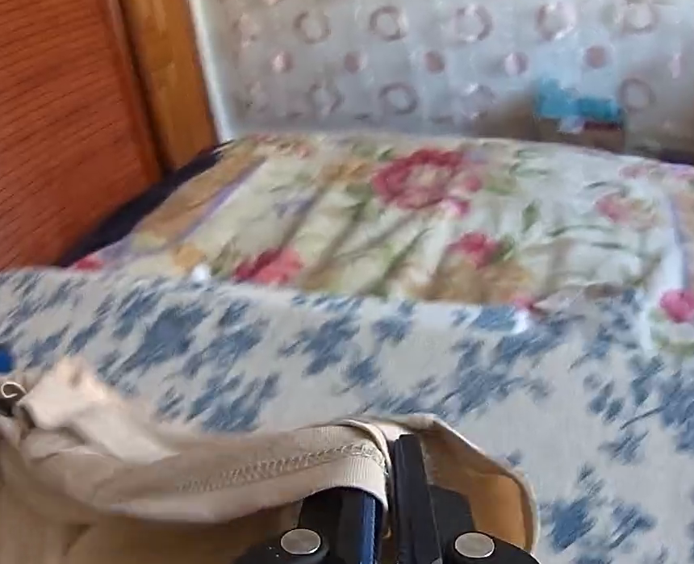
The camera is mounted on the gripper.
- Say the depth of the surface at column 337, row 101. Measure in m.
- I'd estimate 1.995 meters.
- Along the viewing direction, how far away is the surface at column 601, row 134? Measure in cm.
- It's roughly 142.8 centimeters from the lens.
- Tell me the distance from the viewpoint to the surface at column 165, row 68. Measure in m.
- Somewhere near 1.914 meters.
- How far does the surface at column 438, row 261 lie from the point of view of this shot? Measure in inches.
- Its depth is about 31.3 inches.
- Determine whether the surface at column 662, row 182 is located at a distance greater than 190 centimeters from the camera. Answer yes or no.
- no
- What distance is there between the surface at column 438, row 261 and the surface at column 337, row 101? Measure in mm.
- roughly 1414 millimeters
